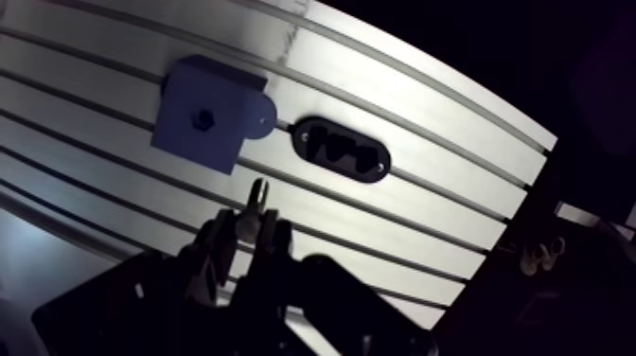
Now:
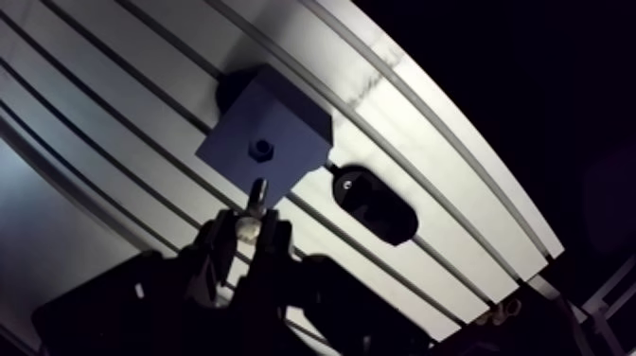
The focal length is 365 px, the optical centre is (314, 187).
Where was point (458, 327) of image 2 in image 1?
[483, 256]
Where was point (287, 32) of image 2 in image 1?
[204, 22]
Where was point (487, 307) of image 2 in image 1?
[504, 226]
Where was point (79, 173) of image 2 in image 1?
[74, 216]
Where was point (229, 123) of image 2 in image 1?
[169, 107]
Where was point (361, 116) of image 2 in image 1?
[293, 70]
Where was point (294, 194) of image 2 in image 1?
[264, 166]
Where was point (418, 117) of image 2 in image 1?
[346, 52]
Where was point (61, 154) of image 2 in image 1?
[55, 204]
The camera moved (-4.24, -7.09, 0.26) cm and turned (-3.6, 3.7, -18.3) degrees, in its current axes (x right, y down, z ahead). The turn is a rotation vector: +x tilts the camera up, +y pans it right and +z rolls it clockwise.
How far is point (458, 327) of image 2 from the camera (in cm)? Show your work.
In image 1: (483, 256)
Lens distortion: too large to triangulate
Estimated depth ≈ 44.9 cm
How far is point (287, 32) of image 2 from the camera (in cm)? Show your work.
In image 1: (204, 22)
Lens distortion: too large to triangulate
Estimated depth ≈ 28.3 cm
